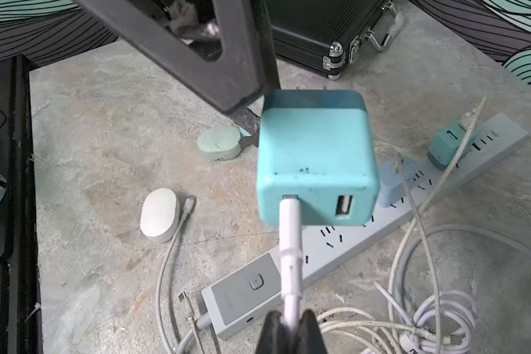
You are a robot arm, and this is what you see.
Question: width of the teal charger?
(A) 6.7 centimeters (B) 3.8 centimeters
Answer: (B) 3.8 centimeters

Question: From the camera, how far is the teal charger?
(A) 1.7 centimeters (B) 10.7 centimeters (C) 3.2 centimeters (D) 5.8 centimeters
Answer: (B) 10.7 centimeters

